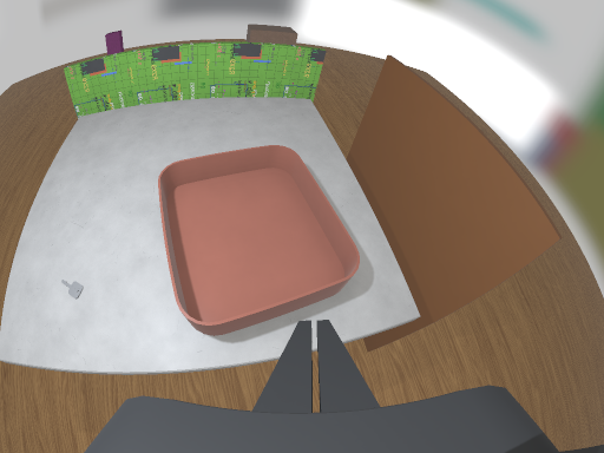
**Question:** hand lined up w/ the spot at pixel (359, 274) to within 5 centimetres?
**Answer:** No.

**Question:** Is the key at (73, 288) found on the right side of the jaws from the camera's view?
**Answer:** No.

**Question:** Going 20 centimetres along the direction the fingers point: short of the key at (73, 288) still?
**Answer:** No.

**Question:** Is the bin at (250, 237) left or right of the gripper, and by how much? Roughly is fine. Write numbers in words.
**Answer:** Ten centimetres left.

